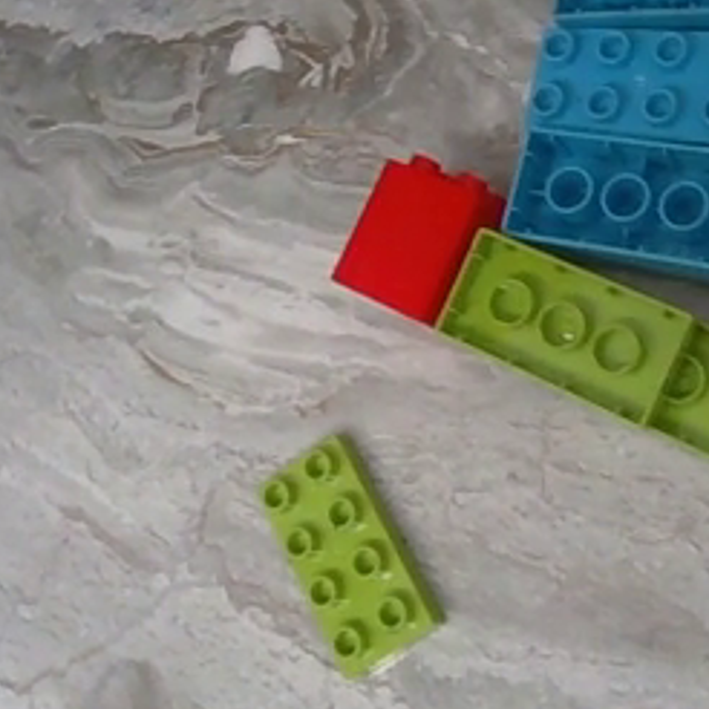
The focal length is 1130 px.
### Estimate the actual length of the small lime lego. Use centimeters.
6.3 centimeters

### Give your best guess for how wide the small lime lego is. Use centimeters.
3.5 centimeters

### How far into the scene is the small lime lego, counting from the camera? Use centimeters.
32.2 centimeters

